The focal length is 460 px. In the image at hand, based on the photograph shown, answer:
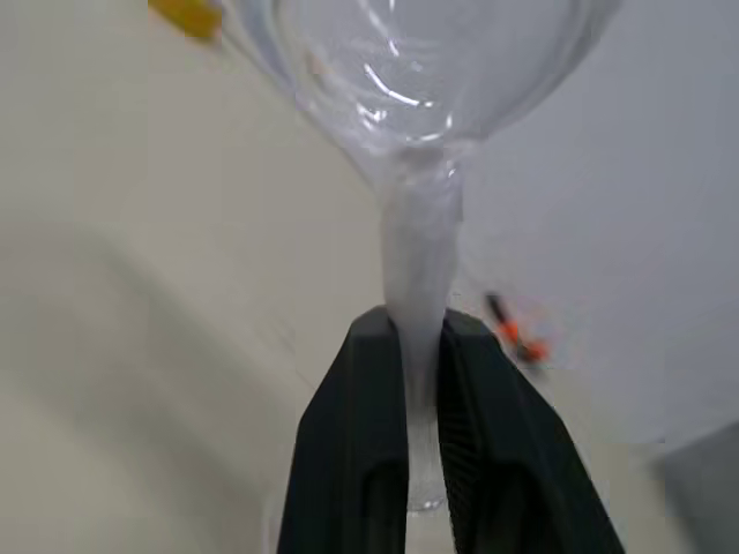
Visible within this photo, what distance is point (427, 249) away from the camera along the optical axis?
91 millimetres

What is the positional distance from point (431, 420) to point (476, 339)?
0.021 metres

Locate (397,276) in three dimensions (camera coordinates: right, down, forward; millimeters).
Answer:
(6, 0, 86)

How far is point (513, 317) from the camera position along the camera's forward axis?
2.102 ft

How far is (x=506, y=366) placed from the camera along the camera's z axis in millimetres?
71

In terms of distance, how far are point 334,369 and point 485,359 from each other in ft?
0.077

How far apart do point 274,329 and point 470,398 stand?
20.6 cm

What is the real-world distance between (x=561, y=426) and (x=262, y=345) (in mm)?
199

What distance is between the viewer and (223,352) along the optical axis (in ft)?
0.727

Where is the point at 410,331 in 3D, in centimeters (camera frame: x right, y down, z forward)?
(0.8, 1.0, 8.0)

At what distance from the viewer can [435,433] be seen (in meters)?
0.088

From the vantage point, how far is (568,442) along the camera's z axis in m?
0.064

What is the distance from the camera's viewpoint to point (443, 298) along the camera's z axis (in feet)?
0.278

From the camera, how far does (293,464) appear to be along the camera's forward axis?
6.1cm

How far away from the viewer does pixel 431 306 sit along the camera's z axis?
82 mm

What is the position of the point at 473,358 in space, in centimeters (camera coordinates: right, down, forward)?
(1.7, 1.3, 7.2)
